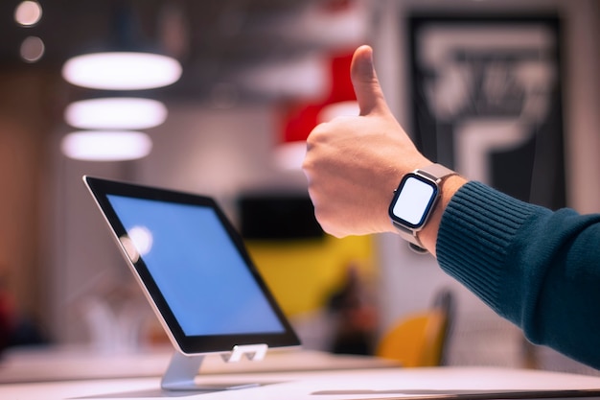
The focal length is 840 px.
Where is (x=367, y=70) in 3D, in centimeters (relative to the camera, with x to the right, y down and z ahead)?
(9, -18, 117)

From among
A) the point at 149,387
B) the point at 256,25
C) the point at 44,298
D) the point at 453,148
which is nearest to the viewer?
the point at 149,387

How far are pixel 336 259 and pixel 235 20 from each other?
184 inches

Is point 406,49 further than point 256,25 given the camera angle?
No

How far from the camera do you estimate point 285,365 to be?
5.87 ft

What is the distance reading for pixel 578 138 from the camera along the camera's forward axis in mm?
4375

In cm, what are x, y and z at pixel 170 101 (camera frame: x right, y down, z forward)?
(-140, -106, 902)

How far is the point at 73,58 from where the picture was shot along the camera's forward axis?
3.64 meters

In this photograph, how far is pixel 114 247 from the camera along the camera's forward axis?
28.5 ft

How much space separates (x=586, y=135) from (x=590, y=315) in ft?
12.3

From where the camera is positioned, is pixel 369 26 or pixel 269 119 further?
pixel 269 119

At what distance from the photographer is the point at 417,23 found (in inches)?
172

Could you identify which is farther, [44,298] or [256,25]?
[44,298]

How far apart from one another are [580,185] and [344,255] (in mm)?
6427

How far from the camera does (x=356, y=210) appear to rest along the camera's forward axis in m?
1.10

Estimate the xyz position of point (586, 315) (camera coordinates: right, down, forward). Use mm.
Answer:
(289, 116, 847)

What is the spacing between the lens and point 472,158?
4.26m

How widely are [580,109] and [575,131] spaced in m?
0.12

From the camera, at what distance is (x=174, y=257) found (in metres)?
1.26

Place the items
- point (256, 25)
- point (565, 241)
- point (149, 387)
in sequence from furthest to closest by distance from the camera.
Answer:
point (256, 25), point (149, 387), point (565, 241)

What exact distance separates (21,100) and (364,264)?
464cm

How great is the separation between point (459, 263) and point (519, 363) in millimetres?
2933

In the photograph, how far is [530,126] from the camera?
431 cm
